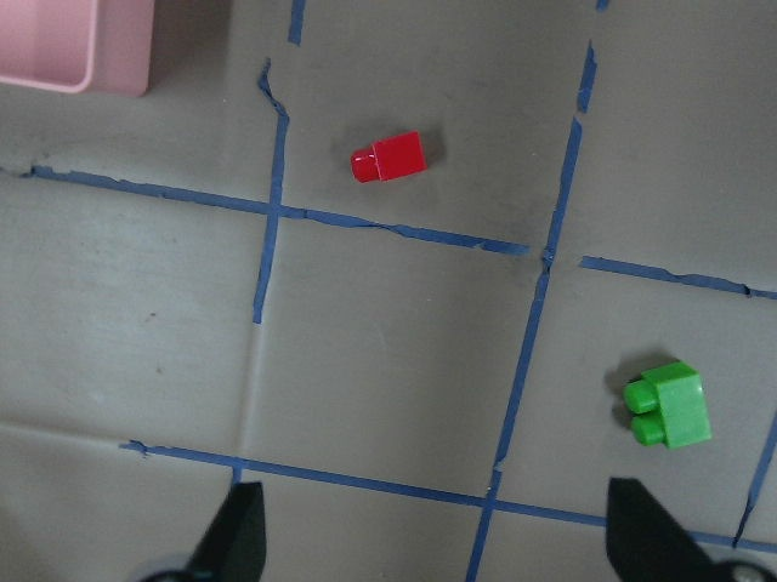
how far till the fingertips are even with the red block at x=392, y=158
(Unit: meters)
The red block at x=392, y=158 lies ahead of the gripper tips, along the gripper axis, by 0.293 meters.
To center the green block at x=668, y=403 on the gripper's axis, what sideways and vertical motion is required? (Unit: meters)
The sideways and vertical offset from the gripper's axis to the green block at x=668, y=403 is 0.219 meters to the right and 0.071 meters down.
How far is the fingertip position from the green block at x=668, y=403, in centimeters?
Measured from the fingertips, the green block at x=668, y=403 is 38.4 centimeters away.
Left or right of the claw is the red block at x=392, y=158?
Aligning the TCP with the red block at x=392, y=158 requires a shift to the left.
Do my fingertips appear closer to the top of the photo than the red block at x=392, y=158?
No.
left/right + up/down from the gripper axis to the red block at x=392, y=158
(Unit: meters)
The alignment correction needed for the red block at x=392, y=158 in the gripper frame is 0.012 meters to the left and 0.129 meters up.
